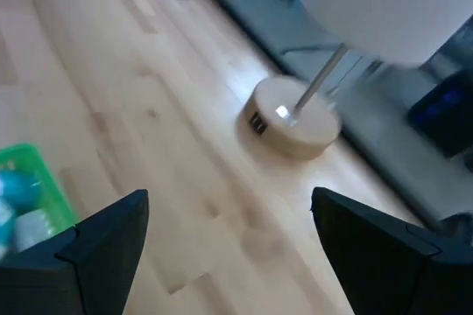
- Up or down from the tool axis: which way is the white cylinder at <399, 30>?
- Up
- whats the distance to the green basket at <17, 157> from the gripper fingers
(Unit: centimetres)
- 20.1 centimetres
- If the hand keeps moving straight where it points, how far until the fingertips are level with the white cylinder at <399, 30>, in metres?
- 0.178 metres
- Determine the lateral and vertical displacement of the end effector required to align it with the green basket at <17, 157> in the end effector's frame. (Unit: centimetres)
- Left: 16.4 centimetres, down: 2.5 centimetres
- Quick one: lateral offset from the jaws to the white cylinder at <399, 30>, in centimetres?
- Right: 15.7 centimetres
